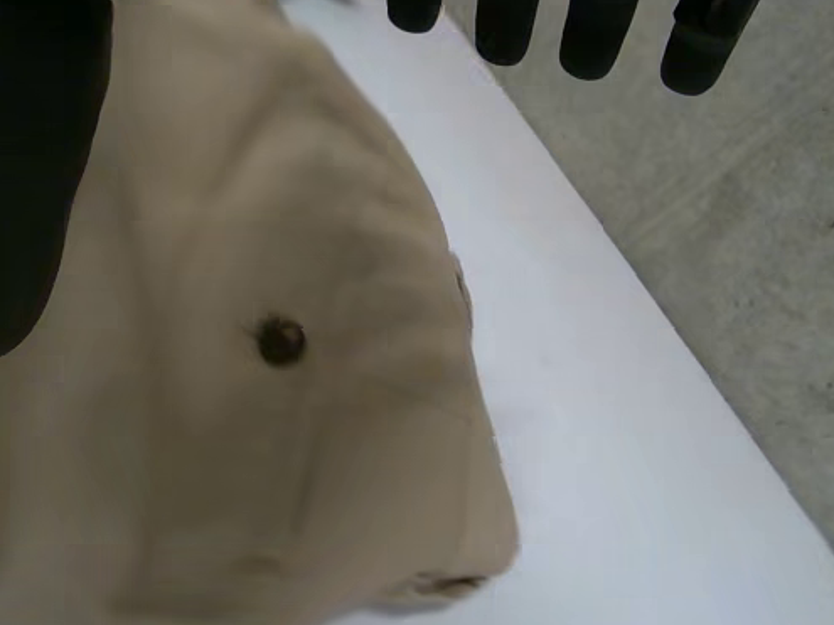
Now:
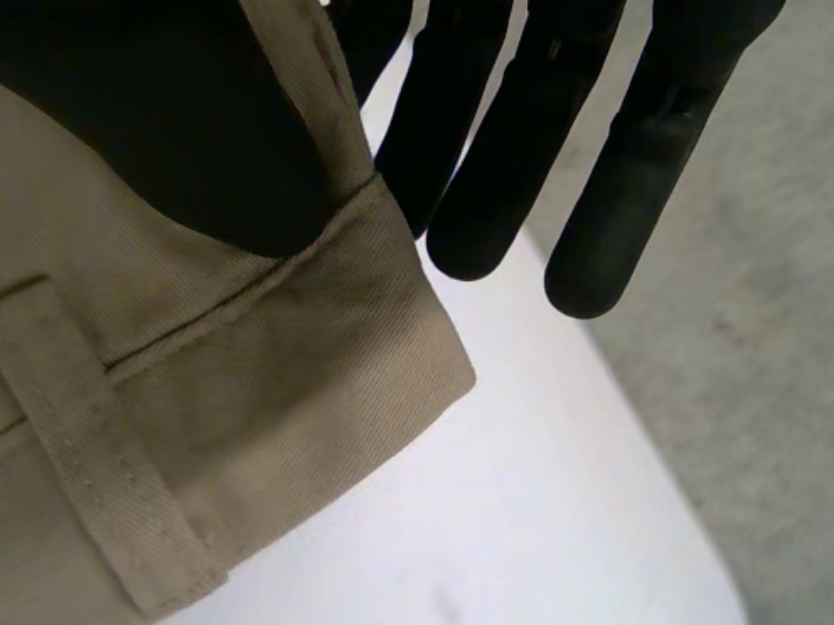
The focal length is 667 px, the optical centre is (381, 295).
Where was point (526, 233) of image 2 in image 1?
[784, 484]
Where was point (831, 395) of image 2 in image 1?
out of view
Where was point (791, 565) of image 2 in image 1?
out of view
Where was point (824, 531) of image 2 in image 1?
out of view
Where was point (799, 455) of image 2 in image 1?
out of view
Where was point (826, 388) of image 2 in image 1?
out of view
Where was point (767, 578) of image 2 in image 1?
out of view
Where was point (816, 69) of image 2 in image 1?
out of view
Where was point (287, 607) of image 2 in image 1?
out of view
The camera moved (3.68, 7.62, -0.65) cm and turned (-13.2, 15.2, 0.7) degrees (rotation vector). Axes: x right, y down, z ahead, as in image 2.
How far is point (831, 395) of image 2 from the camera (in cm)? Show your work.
Match in image 1: out of view, so can't triangulate
Depth by eye ≈ 54.0 cm
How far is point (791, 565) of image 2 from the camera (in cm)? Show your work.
Match in image 1: out of view, so can't triangulate
Depth by eye ≈ 57.7 cm
